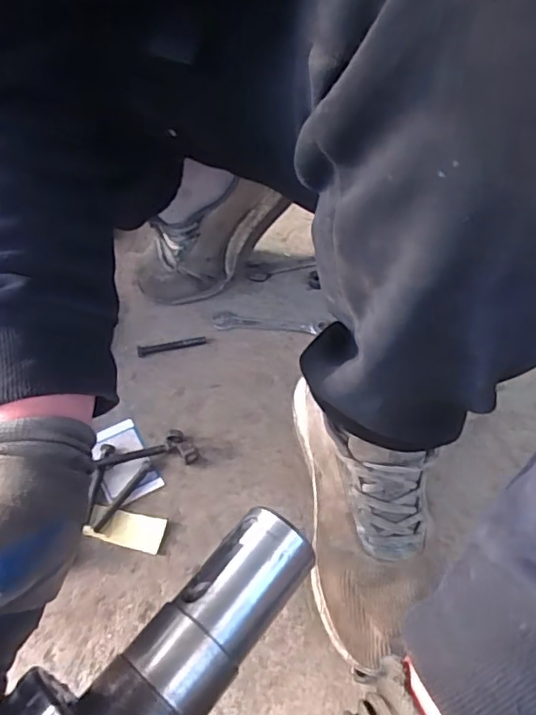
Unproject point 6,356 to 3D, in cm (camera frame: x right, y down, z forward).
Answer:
(-13.5, -0.1, 29.0)

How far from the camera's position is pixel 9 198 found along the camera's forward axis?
12.40 inches

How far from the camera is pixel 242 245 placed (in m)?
0.720

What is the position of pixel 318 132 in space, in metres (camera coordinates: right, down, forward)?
(0.019, -0.085, 0.213)

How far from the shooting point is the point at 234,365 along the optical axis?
2.212 feet

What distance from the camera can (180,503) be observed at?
0.564 m

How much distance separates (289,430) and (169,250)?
25.5cm

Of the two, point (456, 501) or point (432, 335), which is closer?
point (432, 335)

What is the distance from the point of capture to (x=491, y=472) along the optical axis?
59.8cm

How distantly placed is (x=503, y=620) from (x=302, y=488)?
1.149 ft

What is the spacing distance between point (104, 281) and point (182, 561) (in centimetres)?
29.8

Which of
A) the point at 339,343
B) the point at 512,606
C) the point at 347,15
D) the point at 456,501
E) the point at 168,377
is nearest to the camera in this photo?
the point at 347,15

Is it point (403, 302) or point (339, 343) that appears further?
point (339, 343)

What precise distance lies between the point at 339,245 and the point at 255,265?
0.521 metres

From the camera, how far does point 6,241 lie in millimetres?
309

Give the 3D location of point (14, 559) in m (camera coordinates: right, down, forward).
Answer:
(-0.109, 0.087, 0.241)

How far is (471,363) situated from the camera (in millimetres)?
262

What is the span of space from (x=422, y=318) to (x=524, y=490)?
4.36 inches

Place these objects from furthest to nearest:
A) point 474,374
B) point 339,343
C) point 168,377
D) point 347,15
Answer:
point 168,377
point 339,343
point 474,374
point 347,15

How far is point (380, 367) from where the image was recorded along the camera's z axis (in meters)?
0.275

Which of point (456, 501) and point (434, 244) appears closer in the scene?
point (434, 244)

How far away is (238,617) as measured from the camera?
0.266m

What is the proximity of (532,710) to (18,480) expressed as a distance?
23.2 cm
